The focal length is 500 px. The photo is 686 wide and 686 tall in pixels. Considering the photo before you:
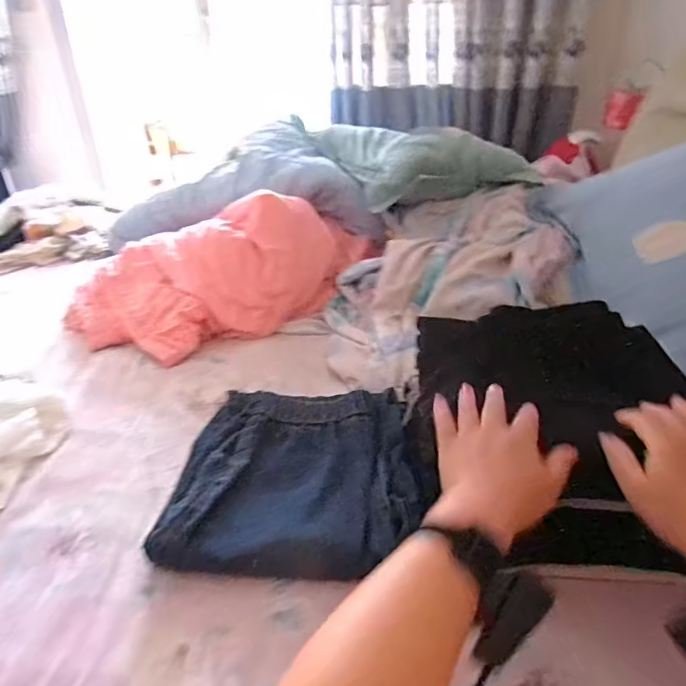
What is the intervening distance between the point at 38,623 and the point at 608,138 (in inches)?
104.36

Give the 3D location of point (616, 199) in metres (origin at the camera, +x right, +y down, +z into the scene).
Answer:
(0.636, -0.333, 1.173)

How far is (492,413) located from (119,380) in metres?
0.625

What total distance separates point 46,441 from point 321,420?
14.89 inches

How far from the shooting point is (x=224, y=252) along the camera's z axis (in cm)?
98.9

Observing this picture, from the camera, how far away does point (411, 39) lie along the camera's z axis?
8.307 feet

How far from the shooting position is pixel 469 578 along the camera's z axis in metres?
0.331

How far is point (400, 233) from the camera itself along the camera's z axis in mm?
1210

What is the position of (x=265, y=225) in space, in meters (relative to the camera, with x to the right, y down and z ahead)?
(-0.152, -0.229, 0.984)

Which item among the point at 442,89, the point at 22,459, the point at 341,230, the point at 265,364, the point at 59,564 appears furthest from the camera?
the point at 442,89

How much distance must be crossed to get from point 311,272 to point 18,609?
716 mm

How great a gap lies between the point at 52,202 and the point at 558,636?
1.675m

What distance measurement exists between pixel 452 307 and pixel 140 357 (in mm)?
577

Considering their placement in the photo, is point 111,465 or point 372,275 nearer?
point 111,465

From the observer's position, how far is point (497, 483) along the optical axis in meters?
0.389

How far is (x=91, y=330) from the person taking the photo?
966 mm

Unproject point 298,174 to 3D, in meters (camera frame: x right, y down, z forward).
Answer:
(-0.105, -0.398, 1.191)

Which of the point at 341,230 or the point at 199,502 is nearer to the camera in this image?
the point at 199,502

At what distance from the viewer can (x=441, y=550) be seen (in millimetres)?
333

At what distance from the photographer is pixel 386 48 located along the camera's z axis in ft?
8.293

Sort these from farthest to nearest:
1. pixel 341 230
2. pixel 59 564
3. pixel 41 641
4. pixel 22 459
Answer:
pixel 341 230
pixel 22 459
pixel 59 564
pixel 41 641

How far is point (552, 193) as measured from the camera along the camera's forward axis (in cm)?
133.4

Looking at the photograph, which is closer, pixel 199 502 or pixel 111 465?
pixel 199 502
